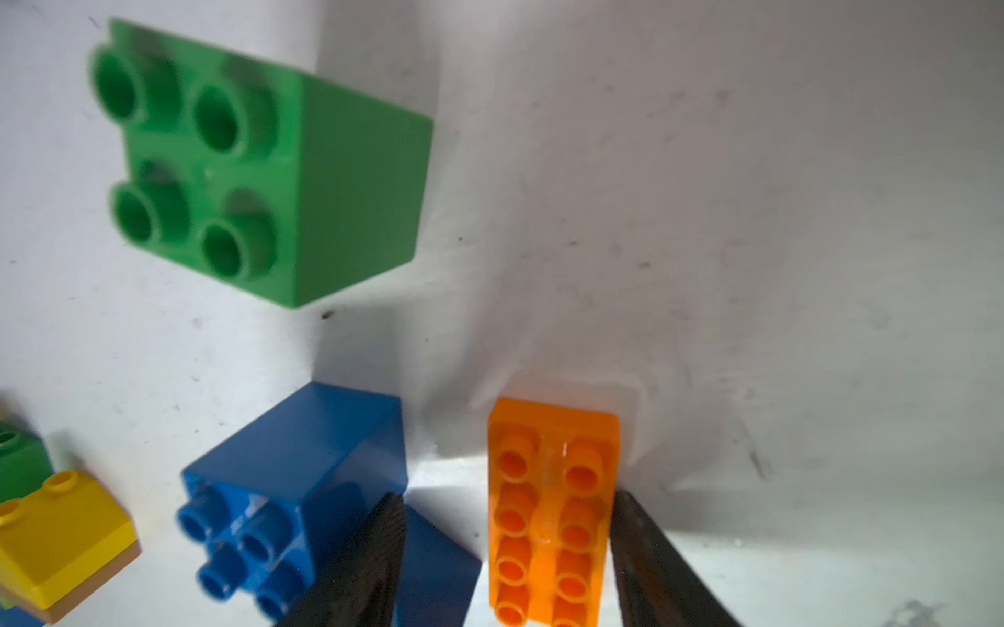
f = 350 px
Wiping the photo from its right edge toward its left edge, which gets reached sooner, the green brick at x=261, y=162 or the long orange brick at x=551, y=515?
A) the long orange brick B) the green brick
A) the long orange brick
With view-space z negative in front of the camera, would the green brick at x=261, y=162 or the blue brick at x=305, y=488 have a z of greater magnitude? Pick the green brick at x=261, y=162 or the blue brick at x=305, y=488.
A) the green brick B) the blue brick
B) the blue brick
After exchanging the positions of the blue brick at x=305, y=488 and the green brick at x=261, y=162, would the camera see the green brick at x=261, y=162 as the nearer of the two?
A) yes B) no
B) no
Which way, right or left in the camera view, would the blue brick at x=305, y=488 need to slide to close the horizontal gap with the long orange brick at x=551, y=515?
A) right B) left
A) right
